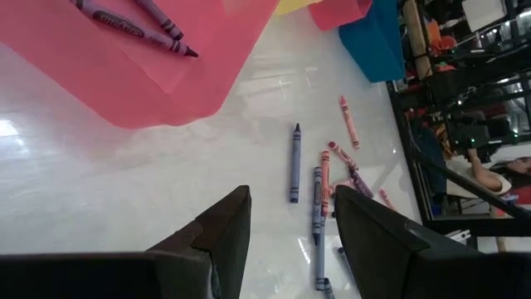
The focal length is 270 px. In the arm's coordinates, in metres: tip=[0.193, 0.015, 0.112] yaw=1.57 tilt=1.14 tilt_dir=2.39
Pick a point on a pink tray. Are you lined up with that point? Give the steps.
Pink tray: pixel (148, 87)
Where the gripper would land if it went straight down: (145, 218)
Error right in the picture ~ -0.046 m
Error up in the picture ~ 0.043 m
Picture right, in the arm's axes = (cos(yaw), sin(yaw)) = (cos(1.57), sin(1.57)) = (0.001, 1.000)
Picture up, in the arm's axes = (-sin(yaw), cos(yaw)) = (-1.000, 0.001)
Move = error right * picture right + error up * picture up = -0.046 * (0.001, 1.000) + 0.043 * (-1.000, 0.001) = (-0.043, -0.046) m
New position = tip + move = (0.193, 0.015) + (-0.043, -0.046) = (0.150, -0.031) m
Distance to move = sqrt((-0.043)**2 + (-0.046)**2) = 0.063 m
Lined up (within 0.02 m)? 0.063 >= 0.02, so no
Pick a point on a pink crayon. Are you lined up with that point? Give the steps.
Pink crayon: pixel (343, 104)
Where the gripper would land if it went straight down: (145, 218)
Error right in the picture ~ 0.310 m
Error up in the picture ~ 0.224 m
Picture right, in the arm's axes = (cos(yaw), sin(yaw)) = (cos(1.57), sin(1.57)) = (0.001, 1.000)
Picture up, in the arm's axes = (-sin(yaw), cos(yaw)) = (-1.000, 0.001)
Move = error right * picture right + error up * picture up = 0.310 * (0.001, 1.000) + 0.224 * (-1.000, 0.001) = (-0.224, 0.310) m
New position = tip + move = (0.193, 0.015) + (-0.224, 0.310) = (-0.031, 0.325) m
Distance to move = sqrt((-0.224)**2 + 0.310**2) = 0.382 m
Lined up (within 0.02 m)? 0.382 >= 0.02, so no
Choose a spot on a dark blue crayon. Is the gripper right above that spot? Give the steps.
Dark blue crayon: pixel (295, 161)
Where the gripper would land if it went straight down: (145, 218)
Error right in the picture ~ 0.155 m
Error up in the picture ~ 0.077 m
Picture right, in the arm's axes = (cos(yaw), sin(yaw)) = (cos(1.57), sin(1.57)) = (0.001, 1.000)
Picture up, in the arm's axes = (-sin(yaw), cos(yaw)) = (-1.000, 0.001)
Move = error right * picture right + error up * picture up = 0.155 * (0.001, 1.000) + 0.077 * (-1.000, 0.001) = (-0.077, 0.155) m
New position = tip + move = (0.193, 0.015) + (-0.077, 0.155) = (0.116, 0.170) m
Distance to move = sqrt((-0.077)**2 + 0.155**2) = 0.173 m
Lined up (within 0.02 m)? 0.173 >= 0.02, so no
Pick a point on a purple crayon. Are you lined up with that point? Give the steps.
Purple crayon: pixel (98, 12)
Where the gripper would land if it went straight down: (145, 218)
Error right in the picture ~ -0.057 m
Error up in the picture ~ 0.106 m
Picture right, in the arm's axes = (cos(yaw), sin(yaw)) = (cos(1.57), sin(1.57)) = (0.001, 1.000)
Picture up, in the arm's axes = (-sin(yaw), cos(yaw)) = (-1.000, 0.001)
Move = error right * picture right + error up * picture up = -0.057 * (0.001, 1.000) + 0.106 * (-1.000, 0.001) = (-0.106, -0.057) m
New position = tip + move = (0.193, 0.015) + (-0.106, -0.057) = (0.087, -0.042) m
Distance to move = sqrt((-0.106)**2 + (-0.057)**2) = 0.120 m
Lined up (within 0.02 m)? 0.120 >= 0.02, so no
